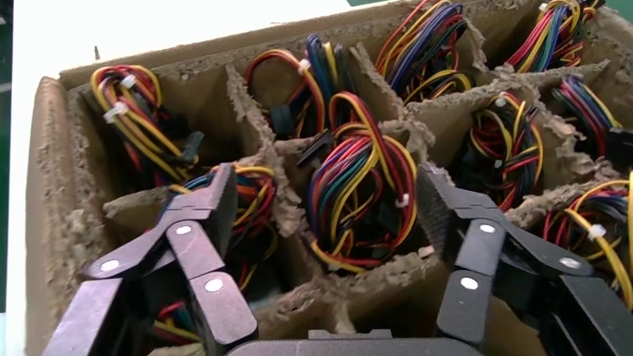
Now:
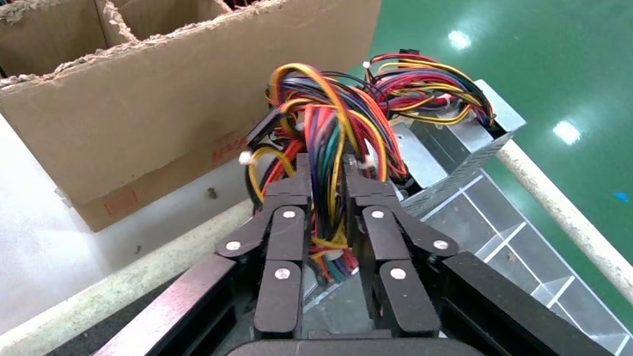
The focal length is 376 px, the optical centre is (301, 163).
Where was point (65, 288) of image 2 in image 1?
out of view
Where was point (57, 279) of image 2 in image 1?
out of view
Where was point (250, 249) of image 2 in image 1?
on the gripper
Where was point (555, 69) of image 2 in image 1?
out of view
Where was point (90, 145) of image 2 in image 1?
out of view
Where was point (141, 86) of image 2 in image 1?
out of view
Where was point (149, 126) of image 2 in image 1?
out of view
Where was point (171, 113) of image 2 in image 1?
out of view
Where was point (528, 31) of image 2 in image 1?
out of view
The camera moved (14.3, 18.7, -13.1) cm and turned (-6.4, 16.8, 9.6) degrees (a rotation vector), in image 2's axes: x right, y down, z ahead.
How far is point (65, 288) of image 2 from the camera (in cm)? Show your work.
Same point in image 1: out of view, so can't triangulate
Depth ≈ 41.0 cm
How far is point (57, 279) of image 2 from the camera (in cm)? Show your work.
Same point in image 1: out of view, so can't triangulate
Depth ≈ 41.3 cm
